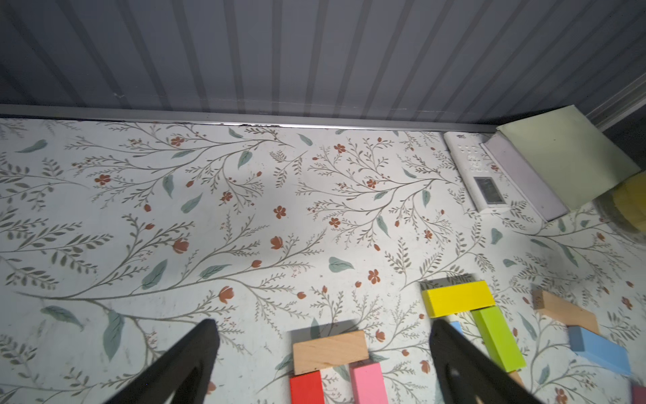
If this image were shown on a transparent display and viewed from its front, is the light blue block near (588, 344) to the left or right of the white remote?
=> Right.
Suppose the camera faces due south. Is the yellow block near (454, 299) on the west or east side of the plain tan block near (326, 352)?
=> West.
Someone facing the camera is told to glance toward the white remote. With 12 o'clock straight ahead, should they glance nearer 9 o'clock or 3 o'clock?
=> 9 o'clock.
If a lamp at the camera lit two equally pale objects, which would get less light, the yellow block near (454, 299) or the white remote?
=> The white remote.
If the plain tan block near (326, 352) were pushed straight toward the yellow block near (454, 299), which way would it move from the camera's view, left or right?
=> Right.
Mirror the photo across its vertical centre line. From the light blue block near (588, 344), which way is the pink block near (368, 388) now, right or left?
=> Right.
